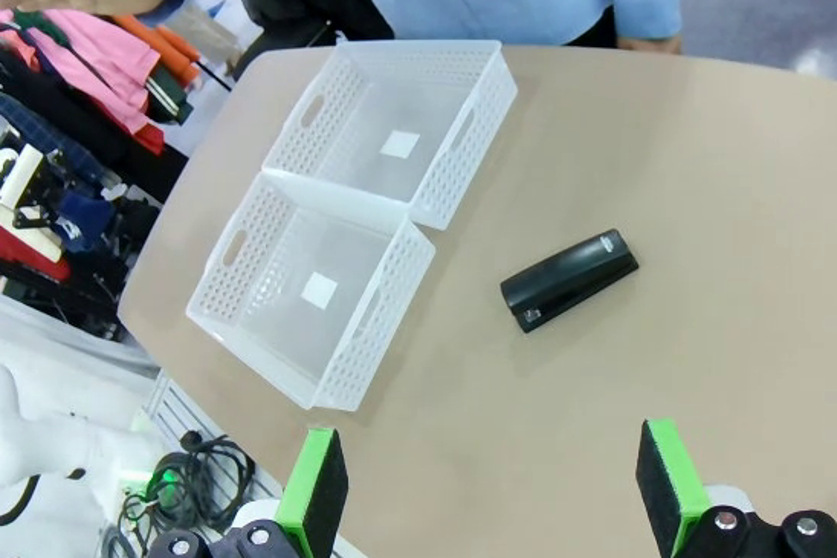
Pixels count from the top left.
> Need to know how long the small black stapler is before moving on.
a. 111 mm b. 55 mm c. 227 mm
a
> which is deeper the small white sticker at (399, 145) or the small black stapler
a. the small black stapler b. the small white sticker
b
